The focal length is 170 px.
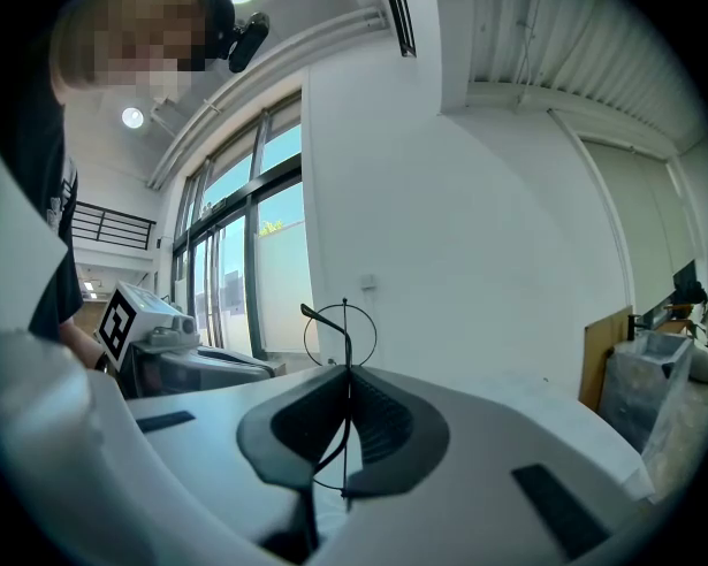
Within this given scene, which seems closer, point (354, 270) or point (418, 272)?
point (418, 272)

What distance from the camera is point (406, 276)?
0.924m

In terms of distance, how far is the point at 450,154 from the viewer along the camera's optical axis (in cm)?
86.0

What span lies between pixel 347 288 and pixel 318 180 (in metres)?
0.843

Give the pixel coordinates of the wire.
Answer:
(350, 351)

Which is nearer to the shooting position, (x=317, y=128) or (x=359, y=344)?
(x=359, y=344)

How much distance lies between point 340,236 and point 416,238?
0.464m

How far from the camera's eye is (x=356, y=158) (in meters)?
1.076

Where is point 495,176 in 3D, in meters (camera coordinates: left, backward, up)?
(-0.850, -0.766, 0.636)

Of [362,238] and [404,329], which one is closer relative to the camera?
[404,329]

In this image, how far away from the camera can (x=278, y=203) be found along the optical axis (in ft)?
5.844

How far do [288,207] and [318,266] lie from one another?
105.7 cm

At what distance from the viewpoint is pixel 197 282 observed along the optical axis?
2.170 metres

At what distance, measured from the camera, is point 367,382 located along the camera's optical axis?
9.0cm

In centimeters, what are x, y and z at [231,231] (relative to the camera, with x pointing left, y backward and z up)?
(162.1, -197.0, 68.0)

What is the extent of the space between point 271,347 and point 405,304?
1.479m

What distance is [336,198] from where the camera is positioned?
1102 millimetres

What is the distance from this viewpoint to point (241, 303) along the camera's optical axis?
1.787m
